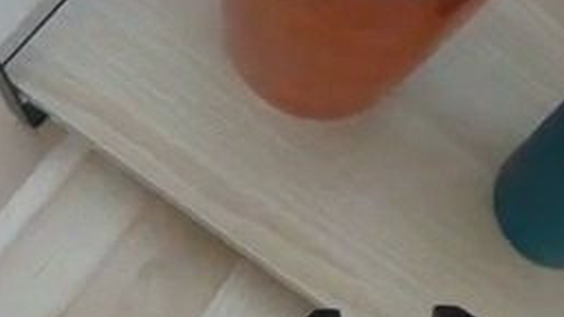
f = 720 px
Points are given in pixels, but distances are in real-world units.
- what is distance between point x=210, y=115 and point x=382, y=152
- about 7.1 centimeters
- Point x=382, y=152: more than 19 centimeters from the lens or not? True or false?
- true
- From the camera, how far is point x=117, y=60?
- about 28.7 centimeters
- Where along the depth axis is point x=199, y=194, counting from the camera?
- about 27.4 centimeters
